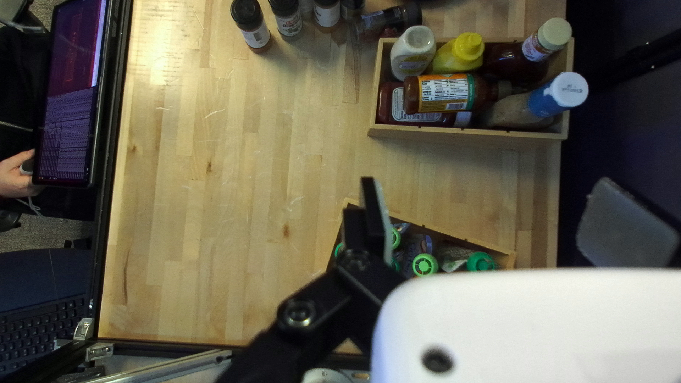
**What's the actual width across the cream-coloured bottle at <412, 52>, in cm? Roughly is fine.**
6 centimeters

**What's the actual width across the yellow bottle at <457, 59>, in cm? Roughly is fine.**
4 centimeters

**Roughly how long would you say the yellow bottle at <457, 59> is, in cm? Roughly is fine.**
7 centimeters

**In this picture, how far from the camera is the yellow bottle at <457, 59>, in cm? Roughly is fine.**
51 centimeters

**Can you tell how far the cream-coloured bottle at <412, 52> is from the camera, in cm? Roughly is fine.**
50 centimeters

